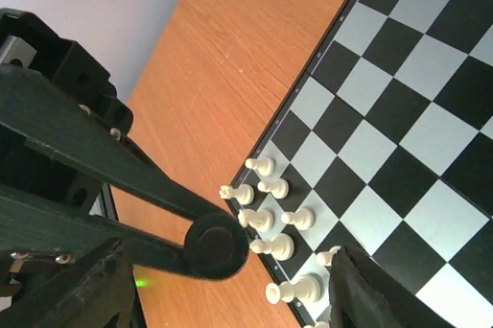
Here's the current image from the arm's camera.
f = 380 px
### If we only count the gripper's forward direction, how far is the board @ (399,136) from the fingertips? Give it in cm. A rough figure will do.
14

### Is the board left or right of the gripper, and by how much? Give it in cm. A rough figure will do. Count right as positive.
10

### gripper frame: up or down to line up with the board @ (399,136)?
down

